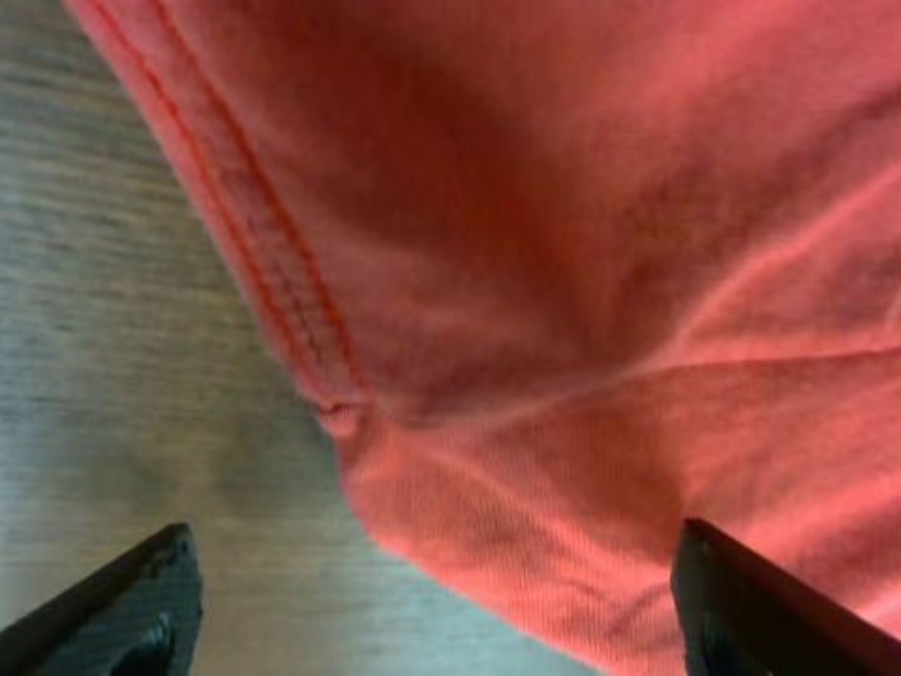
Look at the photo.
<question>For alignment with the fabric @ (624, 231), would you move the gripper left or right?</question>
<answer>right</answer>
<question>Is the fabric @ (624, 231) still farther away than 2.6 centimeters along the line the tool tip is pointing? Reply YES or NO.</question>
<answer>NO</answer>
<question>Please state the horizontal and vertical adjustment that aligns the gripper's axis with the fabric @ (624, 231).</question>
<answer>right by 2.6 centimeters, then up by 4.9 centimeters</answer>
